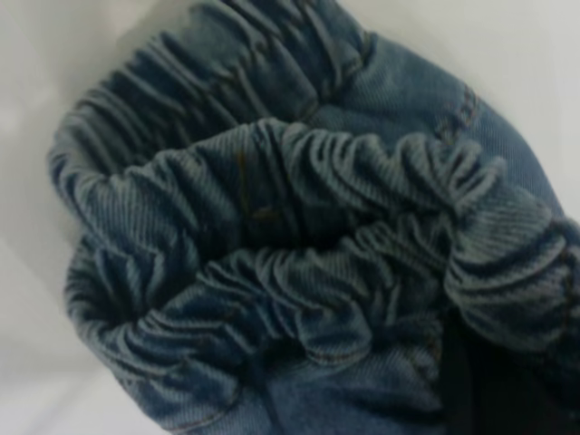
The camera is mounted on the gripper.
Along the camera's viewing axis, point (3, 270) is 0.21 metres out.
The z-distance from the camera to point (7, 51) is 0.20 metres.
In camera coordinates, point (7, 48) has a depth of 0.20 metres.
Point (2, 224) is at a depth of 0.21 metres.
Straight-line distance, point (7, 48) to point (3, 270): 0.08 metres.
